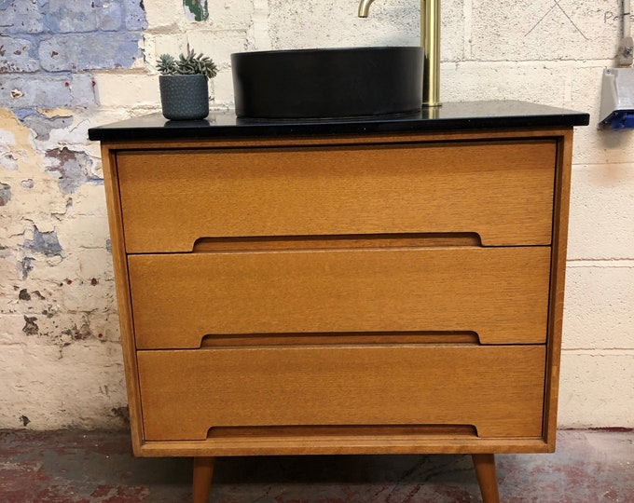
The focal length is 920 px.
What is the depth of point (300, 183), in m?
1.650
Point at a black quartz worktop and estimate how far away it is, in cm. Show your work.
Location: (346, 127)
Edges: (89, 130), (588, 115)
Apparent span = sqrt((588 - 89)^2 + (130 - 115)^2) = 499 px
True span ≈ 87.4 cm
Distance = focal length * true span / apparent span = 920 * 87.4 / 499 = 161.1 cm
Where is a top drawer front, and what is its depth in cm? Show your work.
Location: (337, 192)
Edges: (124, 196), (553, 188)
Apparent span = sqrt((553 - 124)^2 + (196 - 188)^2) = 429 px
True span ≈ 76.9 cm
Distance = focal length * true span / apparent span = 920 * 76.9 / 429 = 164.9 cm
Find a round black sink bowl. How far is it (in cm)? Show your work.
Location: (328, 82)
Edges: (233, 86), (421, 78)
Apparent span = sqrt((421 - 233)^2 + (86 - 78)^2) = 188 px
True span ≈ 34.2 cm
Distance = focal length * true span / apparent span = 920 * 34.2 / 188 = 167.4 cm
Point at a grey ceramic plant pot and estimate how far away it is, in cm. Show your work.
Location: (184, 97)
Edges: (158, 87), (208, 105)
Apparent span = sqrt((208 - 158)^2 + (105 - 87)^2) = 53 px
True span ≈ 9.9 cm
Distance = focal length * true span / apparent span = 920 * 9.9 / 53 = 171.8 cm
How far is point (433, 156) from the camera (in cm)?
163.1
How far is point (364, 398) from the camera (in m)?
1.753
